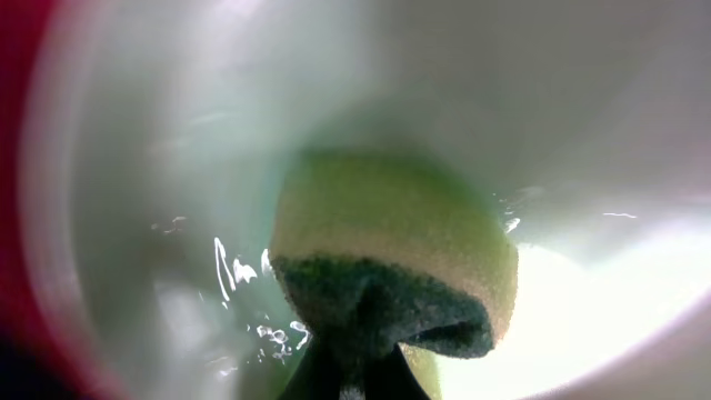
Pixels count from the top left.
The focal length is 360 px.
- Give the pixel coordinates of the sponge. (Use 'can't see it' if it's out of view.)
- column 396, row 250
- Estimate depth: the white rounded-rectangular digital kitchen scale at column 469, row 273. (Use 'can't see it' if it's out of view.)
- can't see it
